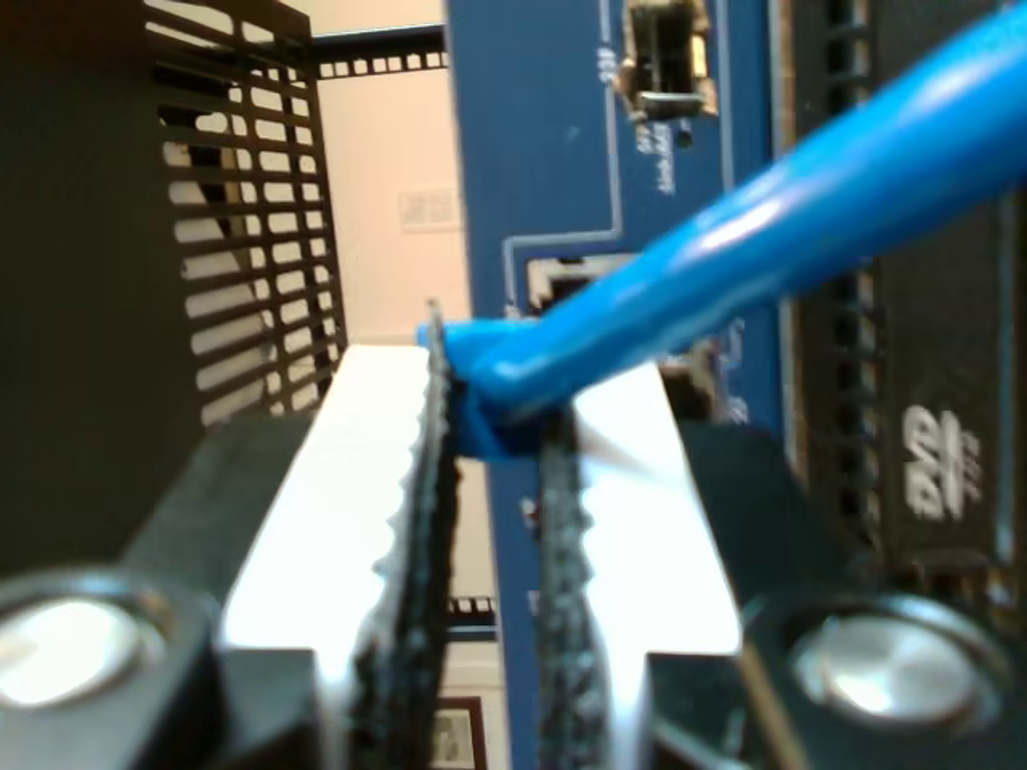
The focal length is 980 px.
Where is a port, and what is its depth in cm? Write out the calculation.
Position in the image: (665, 84)
Edges: (623, 60), (708, 60)
Span in the image = 708 − 623 = 85 px
Real span ≈ 1.2 cm
Depth = focal length × real span / span in the image = 980 × 1.2 / 85 = 13.8 cm
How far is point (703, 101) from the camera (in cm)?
14.6
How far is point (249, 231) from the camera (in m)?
0.497
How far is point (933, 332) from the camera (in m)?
0.135
